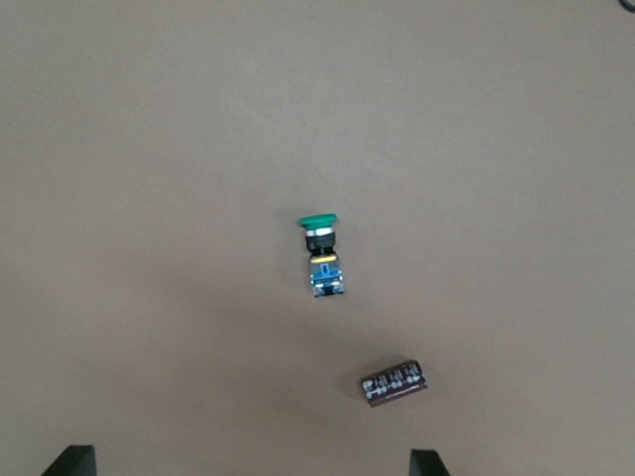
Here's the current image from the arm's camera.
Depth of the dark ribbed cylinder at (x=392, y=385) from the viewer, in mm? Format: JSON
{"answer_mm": 528}
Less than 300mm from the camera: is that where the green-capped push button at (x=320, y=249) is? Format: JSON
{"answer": false}
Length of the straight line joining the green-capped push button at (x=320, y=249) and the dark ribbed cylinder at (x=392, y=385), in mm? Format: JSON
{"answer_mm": 154}
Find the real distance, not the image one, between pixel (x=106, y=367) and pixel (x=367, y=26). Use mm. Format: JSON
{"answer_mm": 439}
